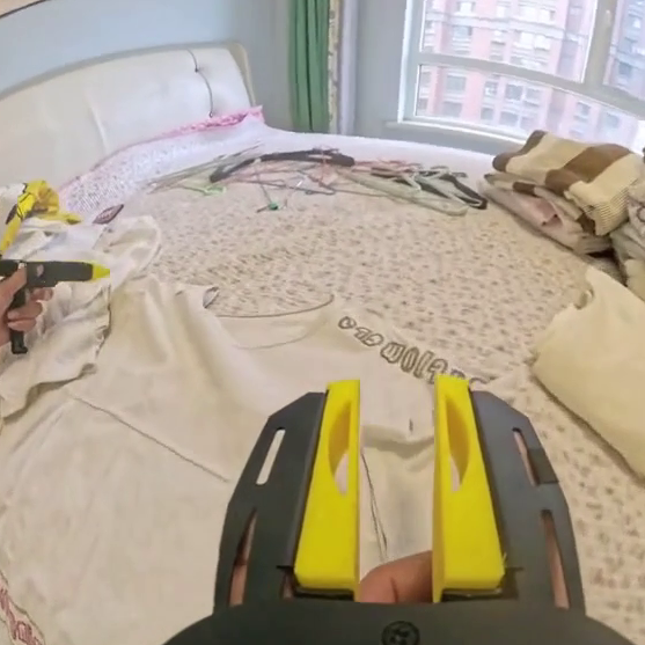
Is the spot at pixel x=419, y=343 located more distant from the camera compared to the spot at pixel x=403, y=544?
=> Yep.
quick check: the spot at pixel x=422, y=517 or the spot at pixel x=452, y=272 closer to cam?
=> The spot at pixel x=422, y=517.
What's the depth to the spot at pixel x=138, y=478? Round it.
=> 0.31 m.
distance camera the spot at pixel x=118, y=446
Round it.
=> 0.34 m.
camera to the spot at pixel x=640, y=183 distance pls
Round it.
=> 0.40 m.
